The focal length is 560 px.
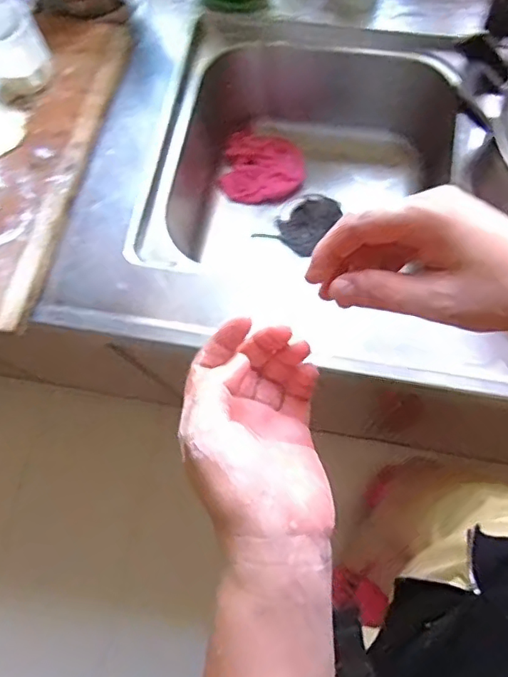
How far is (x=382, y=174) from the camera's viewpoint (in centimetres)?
90.2

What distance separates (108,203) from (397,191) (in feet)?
1.556

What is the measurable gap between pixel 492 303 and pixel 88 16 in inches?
28.44

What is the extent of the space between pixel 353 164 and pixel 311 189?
0.081 m

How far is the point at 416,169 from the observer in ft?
2.900

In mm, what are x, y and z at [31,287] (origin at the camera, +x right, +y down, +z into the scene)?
(-253, -59, 645)

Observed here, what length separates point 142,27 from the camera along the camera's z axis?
0.779 metres

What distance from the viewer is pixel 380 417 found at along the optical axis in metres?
1.214

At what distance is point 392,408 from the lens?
3.937 ft

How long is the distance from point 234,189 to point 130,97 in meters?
0.224

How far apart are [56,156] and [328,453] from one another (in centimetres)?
84.2

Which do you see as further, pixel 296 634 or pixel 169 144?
pixel 169 144

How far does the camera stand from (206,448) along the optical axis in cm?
27.3

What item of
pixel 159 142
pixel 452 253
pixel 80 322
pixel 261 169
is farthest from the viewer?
pixel 261 169

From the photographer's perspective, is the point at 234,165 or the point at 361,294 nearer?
the point at 361,294

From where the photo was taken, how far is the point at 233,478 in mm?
268

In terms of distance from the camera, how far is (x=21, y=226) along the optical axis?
2.165 feet

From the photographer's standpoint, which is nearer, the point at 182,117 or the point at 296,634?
the point at 296,634

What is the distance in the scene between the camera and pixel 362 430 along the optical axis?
122.8 centimetres

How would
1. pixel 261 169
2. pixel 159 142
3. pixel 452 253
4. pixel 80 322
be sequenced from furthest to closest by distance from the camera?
pixel 261 169 → pixel 159 142 → pixel 80 322 → pixel 452 253

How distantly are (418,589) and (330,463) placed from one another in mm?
792

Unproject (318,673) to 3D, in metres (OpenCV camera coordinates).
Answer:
(0.032, 0.164, 0.276)

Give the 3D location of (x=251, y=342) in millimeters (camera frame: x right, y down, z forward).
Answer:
(-1, 2, 336)
